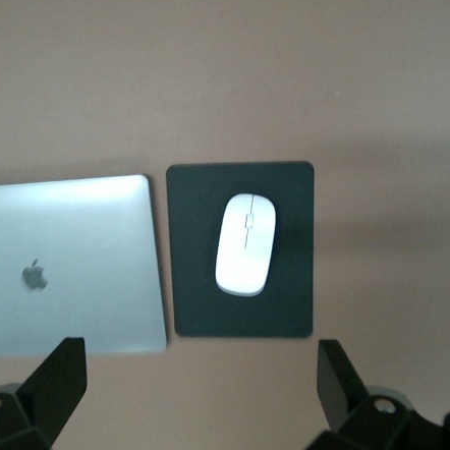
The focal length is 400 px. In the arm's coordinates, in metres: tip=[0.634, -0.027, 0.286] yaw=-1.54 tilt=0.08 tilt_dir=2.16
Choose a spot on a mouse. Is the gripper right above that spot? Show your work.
Mouse: at (245, 244)
Where the gripper would land: (234, 234)
Gap right in the picture ≈ 0.013 m
Gap up in the picture ≈ -0.012 m
Picture right, in the arm's axes = (cos(yaw), sin(yaw)) = (cos(-1.54), sin(-1.54)) = (0.031, -1.000)
Picture up, in the arm's axes = (-sin(yaw), cos(yaw)) = (1.000, 0.031)
Move = gap right · picture right + gap up · picture up = 0.013 · (0.031, -1.000) + (-0.012) · (1.000, 0.031) = (-0.012, -0.013) m
Target = tip + move = (0.634, -0.027) + (-0.012, -0.013) = (0.622, -0.040) m
Length of the move = √((-0.012)² + (-0.013)²) = 0.018 m
Lined up (within 0.02 m)? 0.018 < 0.02, so yes
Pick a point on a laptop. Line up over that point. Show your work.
Laptop: at (35, 264)
Where the gripper would land: (234, 234)
Gap right in the picture ≈ -0.236 m
Gap up in the picture ≈ -0.037 m
Picture right, in the arm's axes = (cos(yaw), sin(yaw)) = (cos(-1.54), sin(-1.54)) = (0.031, -1.000)
Picture up, in the arm's axes = (-sin(yaw), cos(yaw)) = (1.000, 0.031)
Move = gap right · picture right + gap up · picture up = -0.236 · (0.031, -1.000) + (-0.037) · (1.000, 0.031) = (-0.044, 0.235) m
Target = tip + move = (0.634, -0.027) + (-0.044, 0.235) = (0.590, 0.208) m
Length of the move = √((-0.044)² + 0.235²) = 0.239 m
Already lined up (within 0.02 m)? 0.239 ≥ 0.02, so no
